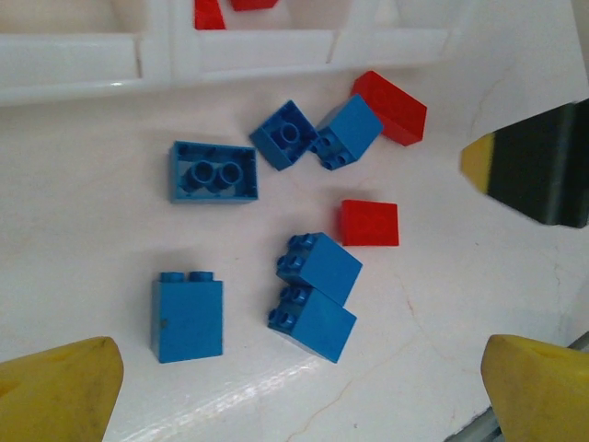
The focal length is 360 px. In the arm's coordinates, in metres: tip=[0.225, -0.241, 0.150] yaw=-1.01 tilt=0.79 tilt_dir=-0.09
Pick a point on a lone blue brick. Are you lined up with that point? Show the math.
Lone blue brick: pixel (187, 316)
Where the gripper would land, going straight down: (194, 318)
Error right in the picture ≈ -0.004 m
Error up in the picture ≈ 0.001 m
Picture right, in the arm's axes = (cos(yaw), sin(yaw)) = (cos(-1.01), sin(-1.01)) = (0.532, -0.847)
Picture up, in the arm's axes = (-sin(yaw), cos(yaw)) = (0.847, 0.532)
Move = error right × picture right + error up × picture up = -0.004 × (0.532, -0.847) + 0.001 × (0.847, 0.532) = (-0.001, 0.004) m
Target = tip + move = (0.225, -0.241) + (-0.001, 0.004) = (0.224, -0.237) m
Distance to move = √((-0.001)² + 0.004²) = 0.004 m
Lined up (within 0.02 m)? 0.004 < 0.02, so yes
